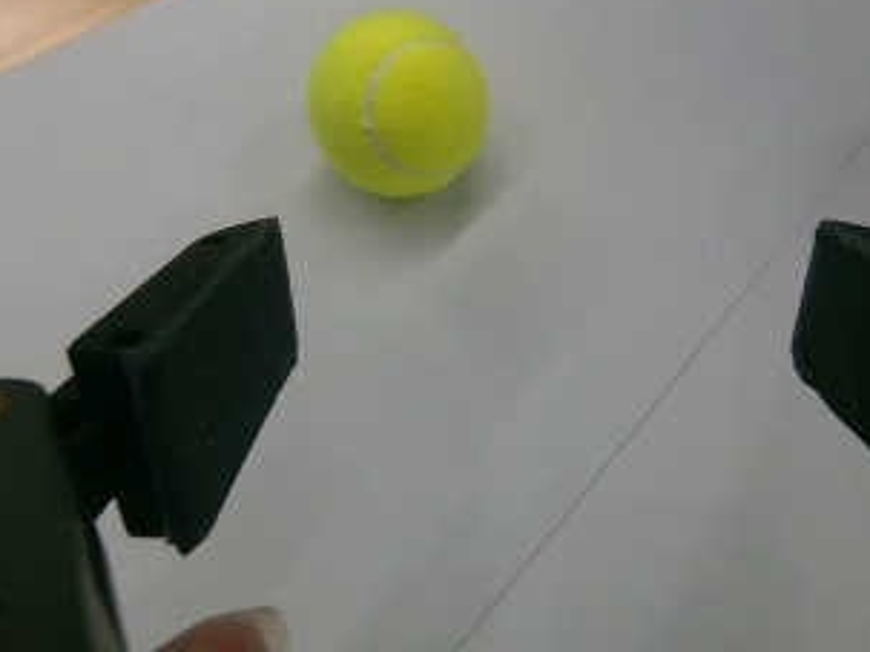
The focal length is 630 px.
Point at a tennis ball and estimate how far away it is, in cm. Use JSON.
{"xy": [397, 93], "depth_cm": 20.4}
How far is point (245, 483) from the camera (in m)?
0.19
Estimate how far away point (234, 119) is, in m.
0.27
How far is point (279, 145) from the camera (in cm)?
26.1
